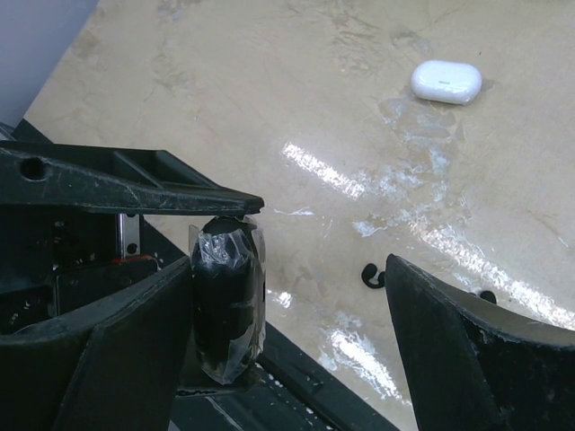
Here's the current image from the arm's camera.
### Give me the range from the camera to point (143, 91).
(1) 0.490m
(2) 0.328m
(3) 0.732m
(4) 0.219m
1

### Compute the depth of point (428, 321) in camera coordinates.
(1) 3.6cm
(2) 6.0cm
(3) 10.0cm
3

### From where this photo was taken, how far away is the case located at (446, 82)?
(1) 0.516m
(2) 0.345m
2

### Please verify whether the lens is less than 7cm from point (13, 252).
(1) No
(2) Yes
1

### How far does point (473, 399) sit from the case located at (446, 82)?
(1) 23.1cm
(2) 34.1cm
2

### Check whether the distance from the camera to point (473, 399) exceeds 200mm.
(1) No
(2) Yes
1

